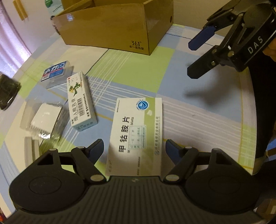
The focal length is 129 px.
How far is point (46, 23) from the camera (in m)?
0.520
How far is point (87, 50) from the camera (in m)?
0.336
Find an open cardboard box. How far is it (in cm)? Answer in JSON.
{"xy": [112, 29], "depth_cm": 25.6}
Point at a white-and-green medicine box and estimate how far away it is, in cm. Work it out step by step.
Pixel: (136, 131)
Edges: (110, 135), (162, 138)
Size in pixels = √((162 − 110)² + (138 − 135)²) = 52 px
Physical size ≈ 7.0 cm
Distance = focal length × physical size ÷ size in pixels = 129 × 7.0 ÷ 52 = 17.4 cm
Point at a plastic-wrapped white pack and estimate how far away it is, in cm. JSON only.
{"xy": [45, 119], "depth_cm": 19.7}
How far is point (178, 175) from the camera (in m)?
0.062
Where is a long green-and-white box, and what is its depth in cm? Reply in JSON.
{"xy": [81, 102], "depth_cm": 21.1}
